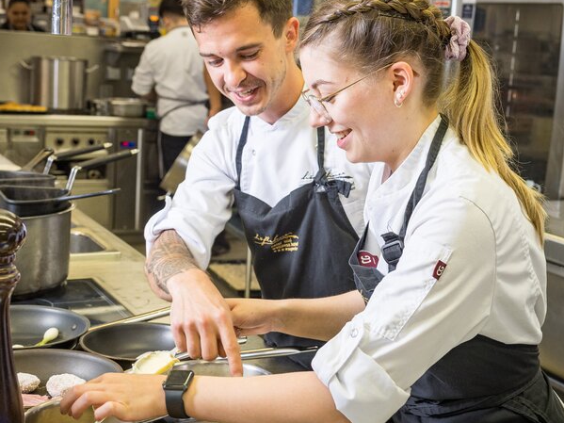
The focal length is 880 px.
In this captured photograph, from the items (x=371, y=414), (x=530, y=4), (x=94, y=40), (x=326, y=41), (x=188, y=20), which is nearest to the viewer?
(x=371, y=414)

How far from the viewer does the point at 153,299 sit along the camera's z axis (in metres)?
1.99

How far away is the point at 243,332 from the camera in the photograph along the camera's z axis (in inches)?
64.2

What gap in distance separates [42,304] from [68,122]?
4.81 meters

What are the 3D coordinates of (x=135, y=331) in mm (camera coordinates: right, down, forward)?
(-271, 221, 1612)

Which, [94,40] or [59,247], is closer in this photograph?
[59,247]

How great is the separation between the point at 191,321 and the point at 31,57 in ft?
19.5

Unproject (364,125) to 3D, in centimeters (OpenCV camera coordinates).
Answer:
(13, -13, 137)

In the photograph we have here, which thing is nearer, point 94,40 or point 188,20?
point 188,20

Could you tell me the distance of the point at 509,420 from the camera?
4.73ft

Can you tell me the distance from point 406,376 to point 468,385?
0.24 metres

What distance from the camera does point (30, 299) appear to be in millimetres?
1932

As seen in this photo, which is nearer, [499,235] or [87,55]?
[499,235]

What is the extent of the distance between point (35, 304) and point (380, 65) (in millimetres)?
933

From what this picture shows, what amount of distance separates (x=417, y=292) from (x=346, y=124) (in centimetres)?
31

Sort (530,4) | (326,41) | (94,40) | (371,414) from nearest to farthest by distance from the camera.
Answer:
(371,414) < (326,41) < (530,4) < (94,40)

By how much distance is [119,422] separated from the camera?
50.0 inches

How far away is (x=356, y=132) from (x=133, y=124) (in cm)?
554

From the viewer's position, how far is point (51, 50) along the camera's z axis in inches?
277

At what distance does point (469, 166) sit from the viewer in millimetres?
1314

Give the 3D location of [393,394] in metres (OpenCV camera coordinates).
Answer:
(0.15, 0.25, 1.19)

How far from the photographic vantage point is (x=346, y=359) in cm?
119

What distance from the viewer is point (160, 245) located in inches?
77.5
